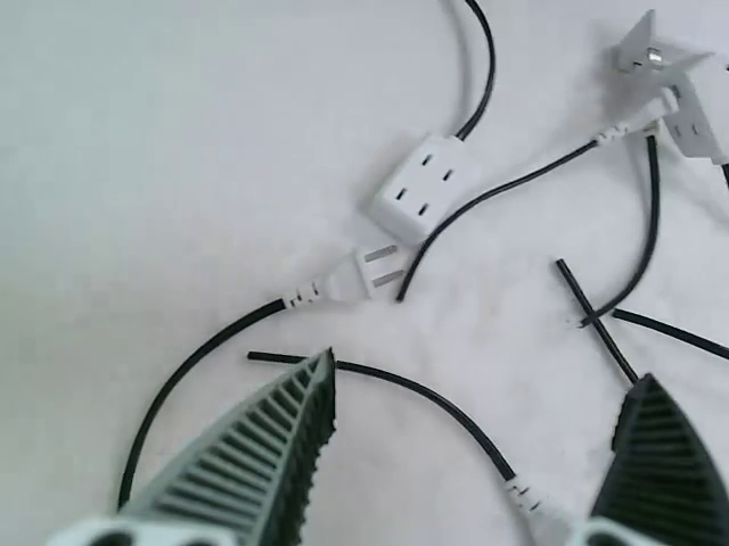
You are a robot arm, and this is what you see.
Next: overall length of the white outlet socket.
Options: 57 mm | 236 mm | 147 mm | 92 mm
-> 57 mm
Tell me if the white outlet socket would slide into a 60 mm opening without touching the sides.
Options: No | Yes
-> Yes
Need depth of the white outlet socket from the camera.
Options: 1541 mm | 241 mm | 831 mm | 448 mm
-> 241 mm
please estimate depth for the loose white plug
Options: 232 mm | 127 mm | 38 mm | 70 mm
-> 232 mm
